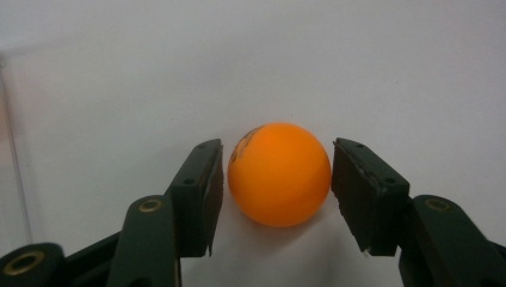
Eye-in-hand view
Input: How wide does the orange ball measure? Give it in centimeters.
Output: ~3.3 centimetres
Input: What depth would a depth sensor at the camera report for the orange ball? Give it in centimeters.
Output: ~7.6 centimetres
